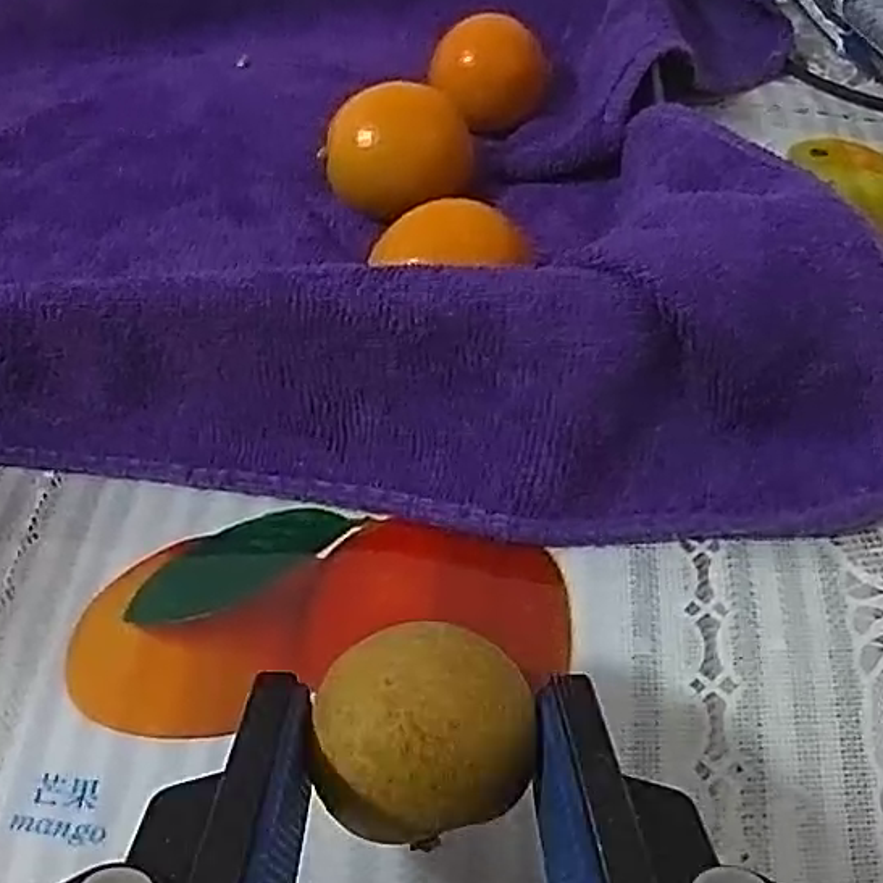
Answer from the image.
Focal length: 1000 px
If you guide a person sharing the camera's view toward the purple towel located at (693, 296) by clock directions, with 12 straight ahead, is it closer to 3 o'clock or 9 o'clock? 3 o'clock
For a grab at the centre of this view, which way should the robot correct to get the purple towel located at (693, 296), right or left? right
